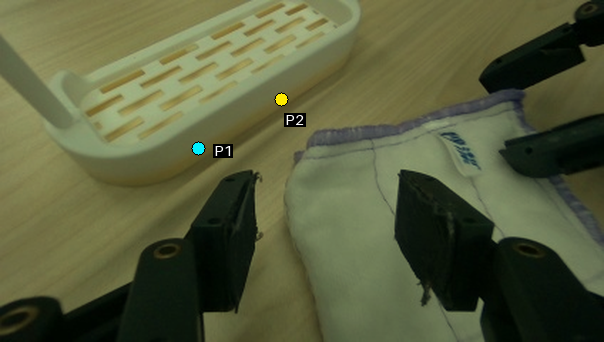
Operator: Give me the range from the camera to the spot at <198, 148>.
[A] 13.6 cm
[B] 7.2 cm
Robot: [A] 13.6 cm
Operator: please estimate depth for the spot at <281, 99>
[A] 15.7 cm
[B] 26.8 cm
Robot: [A] 15.7 cm
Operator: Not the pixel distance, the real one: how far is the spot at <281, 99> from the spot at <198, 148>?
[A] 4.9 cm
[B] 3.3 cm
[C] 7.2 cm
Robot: [A] 4.9 cm
